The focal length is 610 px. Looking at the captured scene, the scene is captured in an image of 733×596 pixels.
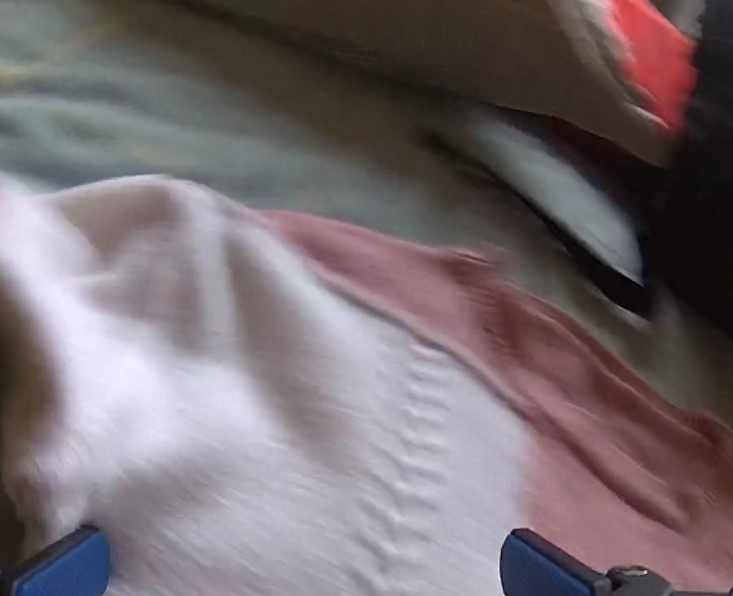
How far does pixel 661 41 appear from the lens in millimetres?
657

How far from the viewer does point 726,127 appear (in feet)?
1.35

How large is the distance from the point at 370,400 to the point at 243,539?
2.69 inches

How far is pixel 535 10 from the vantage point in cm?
38.7

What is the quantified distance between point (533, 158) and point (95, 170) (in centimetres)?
33.6

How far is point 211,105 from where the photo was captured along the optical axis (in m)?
0.29

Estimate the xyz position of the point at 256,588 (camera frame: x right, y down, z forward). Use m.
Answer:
(-0.027, 0.073, 0.138)

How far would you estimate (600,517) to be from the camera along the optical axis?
0.23 meters

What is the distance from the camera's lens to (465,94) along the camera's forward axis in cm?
42.0

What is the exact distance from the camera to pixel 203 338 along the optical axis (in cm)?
17.6

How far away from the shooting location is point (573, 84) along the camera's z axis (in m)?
0.41

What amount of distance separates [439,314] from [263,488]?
119 millimetres

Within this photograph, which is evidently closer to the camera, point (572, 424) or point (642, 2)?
point (572, 424)

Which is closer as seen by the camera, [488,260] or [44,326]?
[44,326]

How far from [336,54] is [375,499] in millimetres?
310

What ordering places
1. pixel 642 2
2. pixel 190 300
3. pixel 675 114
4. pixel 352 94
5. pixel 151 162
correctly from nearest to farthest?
1. pixel 190 300
2. pixel 151 162
3. pixel 352 94
4. pixel 675 114
5. pixel 642 2

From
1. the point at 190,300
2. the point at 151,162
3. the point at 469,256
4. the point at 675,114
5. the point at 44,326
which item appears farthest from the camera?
the point at 675,114

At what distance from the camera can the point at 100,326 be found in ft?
0.48

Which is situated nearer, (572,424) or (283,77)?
(572,424)

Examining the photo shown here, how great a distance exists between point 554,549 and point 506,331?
0.15 metres

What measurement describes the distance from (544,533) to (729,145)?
36.5 cm

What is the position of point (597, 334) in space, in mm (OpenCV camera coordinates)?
(135, 18, 335)

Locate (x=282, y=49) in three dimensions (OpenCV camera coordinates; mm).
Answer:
(-50, -162, 367)
